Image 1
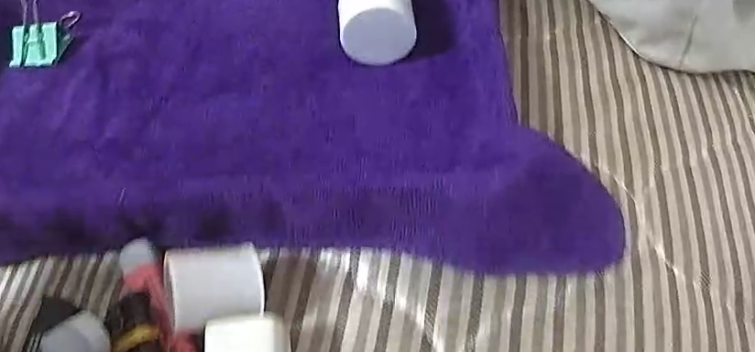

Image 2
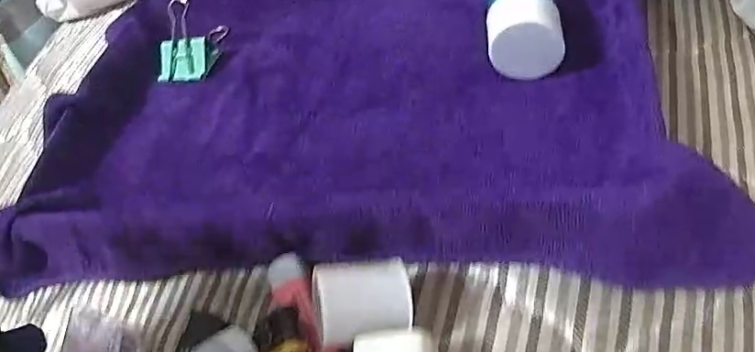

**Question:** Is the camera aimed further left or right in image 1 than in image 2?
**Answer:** Right

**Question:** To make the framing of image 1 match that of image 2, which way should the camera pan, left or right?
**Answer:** Left

